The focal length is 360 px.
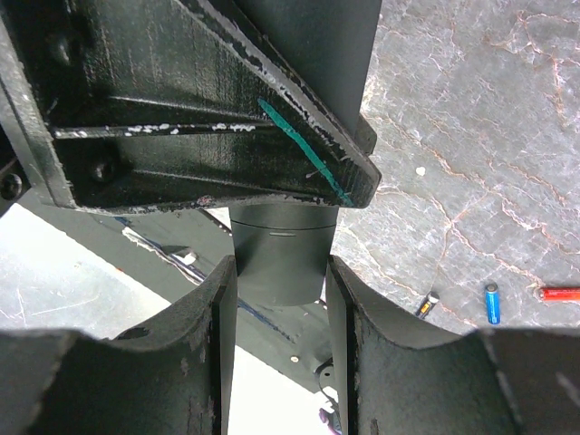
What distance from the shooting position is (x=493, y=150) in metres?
0.255

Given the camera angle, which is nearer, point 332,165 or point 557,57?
point 332,165

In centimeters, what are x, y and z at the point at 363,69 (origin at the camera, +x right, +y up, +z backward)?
(1.8, 3.6, -8.6)

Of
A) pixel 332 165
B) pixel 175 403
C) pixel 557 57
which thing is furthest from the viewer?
pixel 557 57

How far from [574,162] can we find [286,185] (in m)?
0.260

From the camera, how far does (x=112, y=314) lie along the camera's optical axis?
38.7 cm

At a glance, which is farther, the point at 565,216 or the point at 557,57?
the point at 565,216

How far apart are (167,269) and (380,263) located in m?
0.203

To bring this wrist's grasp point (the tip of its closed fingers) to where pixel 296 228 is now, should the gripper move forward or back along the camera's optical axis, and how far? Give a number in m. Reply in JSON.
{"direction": "back", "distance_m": 0.020}

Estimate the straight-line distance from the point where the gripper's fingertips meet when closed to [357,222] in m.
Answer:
0.162

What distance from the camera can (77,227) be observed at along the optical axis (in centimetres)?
32.9

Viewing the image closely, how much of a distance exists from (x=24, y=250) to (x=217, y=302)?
356 millimetres

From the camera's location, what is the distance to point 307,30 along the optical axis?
7.6cm

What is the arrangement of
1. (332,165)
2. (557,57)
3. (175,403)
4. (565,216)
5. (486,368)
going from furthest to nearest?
(565,216) > (557,57) > (332,165) > (175,403) > (486,368)

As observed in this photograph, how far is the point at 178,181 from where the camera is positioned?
98 millimetres

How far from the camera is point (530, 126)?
0.799ft

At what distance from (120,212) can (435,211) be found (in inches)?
9.99

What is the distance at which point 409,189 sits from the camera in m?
0.278

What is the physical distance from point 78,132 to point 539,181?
0.301 metres

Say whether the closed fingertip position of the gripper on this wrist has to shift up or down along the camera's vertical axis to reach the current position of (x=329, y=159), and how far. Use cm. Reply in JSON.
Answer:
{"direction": "up", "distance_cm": 3.3}

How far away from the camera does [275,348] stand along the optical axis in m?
0.388

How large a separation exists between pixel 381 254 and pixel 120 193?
0.841ft

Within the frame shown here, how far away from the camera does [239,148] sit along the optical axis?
9.1cm

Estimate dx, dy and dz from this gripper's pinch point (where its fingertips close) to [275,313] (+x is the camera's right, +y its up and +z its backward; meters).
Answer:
(-0.010, -0.079, -0.214)

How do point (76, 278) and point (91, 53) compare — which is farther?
point (76, 278)

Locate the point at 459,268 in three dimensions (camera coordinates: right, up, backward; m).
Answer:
(0.151, -0.045, -0.312)

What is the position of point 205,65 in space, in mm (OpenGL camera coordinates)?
(-18, 33, -77)
